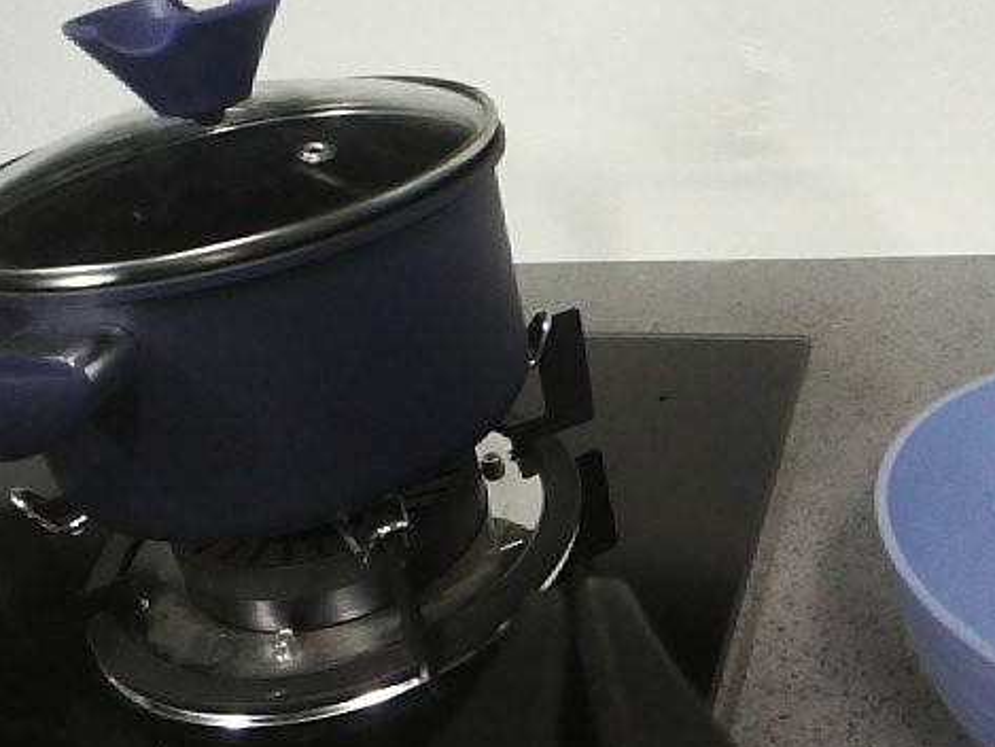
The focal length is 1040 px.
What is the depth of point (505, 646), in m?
0.098
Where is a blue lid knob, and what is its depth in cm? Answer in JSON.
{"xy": [185, 60], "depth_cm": 28.2}
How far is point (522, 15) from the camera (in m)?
0.555
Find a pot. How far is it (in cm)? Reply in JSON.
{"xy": [247, 306], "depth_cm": 25.5}
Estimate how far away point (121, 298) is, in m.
0.244
